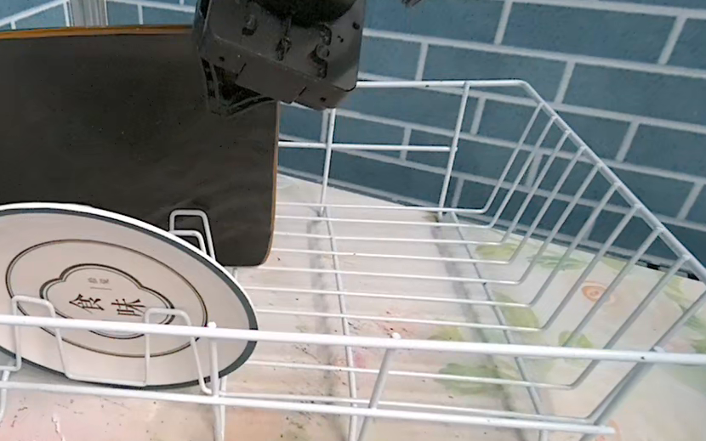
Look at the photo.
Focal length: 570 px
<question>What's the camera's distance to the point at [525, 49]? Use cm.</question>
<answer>It's roughly 59.9 cm from the lens.</answer>
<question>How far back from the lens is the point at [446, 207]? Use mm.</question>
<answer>About 610 mm from the camera.</answer>
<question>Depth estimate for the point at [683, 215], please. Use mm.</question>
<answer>It's 628 mm away.</answer>
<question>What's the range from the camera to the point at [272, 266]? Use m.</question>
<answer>Somewhere near 0.500 m.</answer>
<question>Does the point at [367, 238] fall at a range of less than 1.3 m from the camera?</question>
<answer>Yes.</answer>
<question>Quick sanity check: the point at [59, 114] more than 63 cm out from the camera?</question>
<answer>No.</answer>
